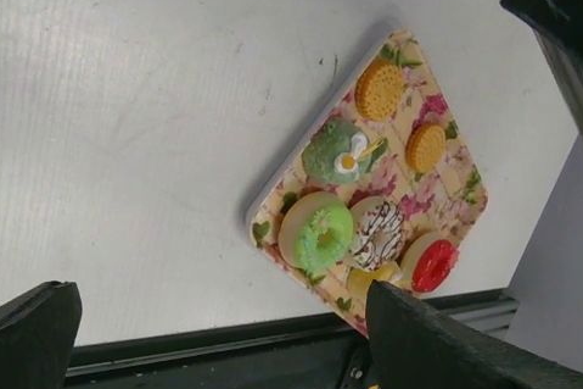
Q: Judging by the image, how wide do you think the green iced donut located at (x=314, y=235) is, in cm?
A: 6.6 cm
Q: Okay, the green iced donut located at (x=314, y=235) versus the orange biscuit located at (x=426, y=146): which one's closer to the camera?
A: The green iced donut
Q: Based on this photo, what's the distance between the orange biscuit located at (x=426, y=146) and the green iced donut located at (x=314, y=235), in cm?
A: 16.1 cm
